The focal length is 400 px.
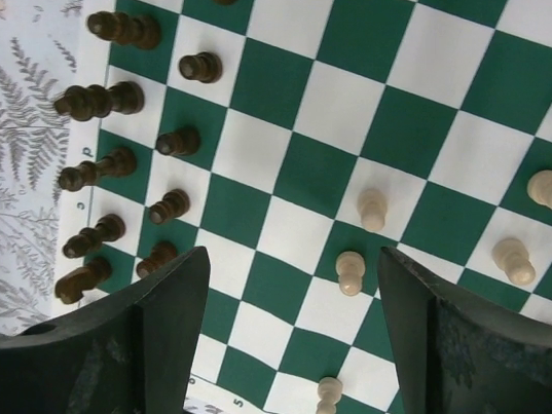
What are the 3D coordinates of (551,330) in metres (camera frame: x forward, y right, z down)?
(0.073, 0.052, 0.023)

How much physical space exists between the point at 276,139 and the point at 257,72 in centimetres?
3.5

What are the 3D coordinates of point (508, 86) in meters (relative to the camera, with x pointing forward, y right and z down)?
(0.179, 0.107, -0.055)

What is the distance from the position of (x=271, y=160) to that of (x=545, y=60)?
13.7 cm

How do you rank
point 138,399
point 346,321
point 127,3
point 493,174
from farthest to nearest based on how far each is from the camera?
point 346,321, point 127,3, point 493,174, point 138,399

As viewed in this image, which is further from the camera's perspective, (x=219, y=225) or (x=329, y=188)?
(x=219, y=225)

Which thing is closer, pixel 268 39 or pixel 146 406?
pixel 146 406

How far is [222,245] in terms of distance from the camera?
244 millimetres

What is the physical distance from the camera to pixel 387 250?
13.9 cm

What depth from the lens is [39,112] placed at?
250mm

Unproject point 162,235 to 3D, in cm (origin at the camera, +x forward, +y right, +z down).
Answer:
(25.4, -7.0, 1.8)

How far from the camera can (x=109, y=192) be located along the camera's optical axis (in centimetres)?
25.4

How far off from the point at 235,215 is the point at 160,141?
6.0 centimetres

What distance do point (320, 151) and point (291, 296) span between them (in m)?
0.090

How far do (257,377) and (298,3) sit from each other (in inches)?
8.91

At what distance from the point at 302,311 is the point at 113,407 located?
0.579 feet

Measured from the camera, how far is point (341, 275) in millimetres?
208

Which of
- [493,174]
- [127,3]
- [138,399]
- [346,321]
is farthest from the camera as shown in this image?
[346,321]

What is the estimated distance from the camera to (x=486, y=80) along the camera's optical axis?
0.592 feet

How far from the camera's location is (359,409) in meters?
0.257

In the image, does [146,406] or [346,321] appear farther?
[346,321]

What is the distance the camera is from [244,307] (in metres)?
0.255

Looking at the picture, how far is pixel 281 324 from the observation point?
0.822 ft
